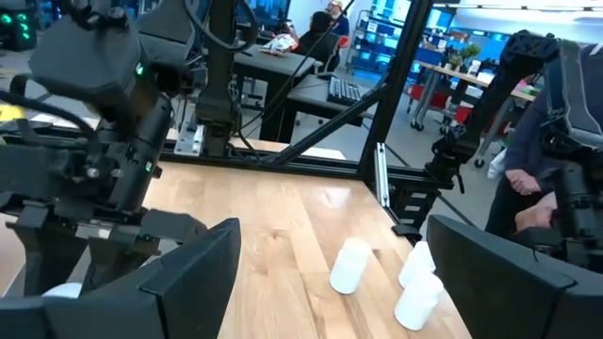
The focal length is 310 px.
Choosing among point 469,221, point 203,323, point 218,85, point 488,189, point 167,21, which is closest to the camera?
point 203,323

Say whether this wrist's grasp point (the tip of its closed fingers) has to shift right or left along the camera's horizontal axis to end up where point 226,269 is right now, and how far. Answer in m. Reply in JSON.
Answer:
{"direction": "left", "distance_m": 0.033}

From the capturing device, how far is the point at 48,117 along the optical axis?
65.3cm

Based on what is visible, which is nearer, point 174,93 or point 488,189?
point 174,93

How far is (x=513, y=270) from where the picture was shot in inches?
2.66

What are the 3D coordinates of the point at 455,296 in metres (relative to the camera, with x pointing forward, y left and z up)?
(0.090, -0.045, -0.037)

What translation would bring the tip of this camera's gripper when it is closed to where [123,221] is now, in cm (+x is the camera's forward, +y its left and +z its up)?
(13.1, 15.3, -2.0)

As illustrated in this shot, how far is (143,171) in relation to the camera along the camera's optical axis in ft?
0.84

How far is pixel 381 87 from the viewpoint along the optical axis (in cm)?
66.4

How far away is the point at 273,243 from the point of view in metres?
0.48

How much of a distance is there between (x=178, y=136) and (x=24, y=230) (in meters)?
0.49

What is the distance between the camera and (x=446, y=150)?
787 mm

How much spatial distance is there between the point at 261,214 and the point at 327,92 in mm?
872

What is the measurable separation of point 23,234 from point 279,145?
0.63 m

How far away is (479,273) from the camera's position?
79 millimetres

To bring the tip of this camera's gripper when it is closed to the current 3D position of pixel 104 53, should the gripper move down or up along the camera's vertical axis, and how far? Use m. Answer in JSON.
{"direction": "up", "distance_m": 0.099}

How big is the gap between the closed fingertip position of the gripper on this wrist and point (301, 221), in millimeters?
446

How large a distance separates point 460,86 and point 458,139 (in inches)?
164.99

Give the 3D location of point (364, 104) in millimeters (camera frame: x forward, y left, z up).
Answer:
(671, -132, 148)

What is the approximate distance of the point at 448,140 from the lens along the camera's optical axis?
30.48 inches

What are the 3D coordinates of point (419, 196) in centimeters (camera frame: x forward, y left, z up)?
(82.0, -31.2, -6.4)

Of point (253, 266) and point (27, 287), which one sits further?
point (253, 266)

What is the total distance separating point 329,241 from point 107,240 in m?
0.35

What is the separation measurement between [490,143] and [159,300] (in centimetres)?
451.5

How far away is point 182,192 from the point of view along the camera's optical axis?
54.2 cm

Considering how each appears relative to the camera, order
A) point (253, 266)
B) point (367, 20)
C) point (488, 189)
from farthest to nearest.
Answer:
point (367, 20) → point (488, 189) → point (253, 266)

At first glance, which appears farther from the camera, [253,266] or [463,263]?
[253,266]
